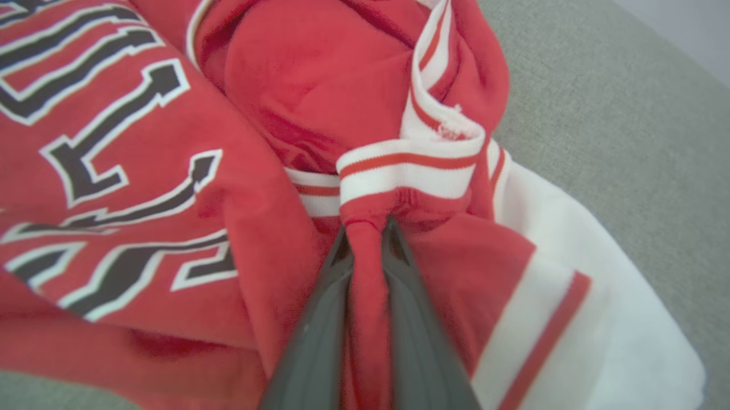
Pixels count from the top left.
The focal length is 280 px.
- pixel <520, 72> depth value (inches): 6.0
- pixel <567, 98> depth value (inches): 5.9
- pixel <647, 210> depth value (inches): 5.3
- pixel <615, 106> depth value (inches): 6.1
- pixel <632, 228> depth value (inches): 5.1
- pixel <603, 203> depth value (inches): 5.2
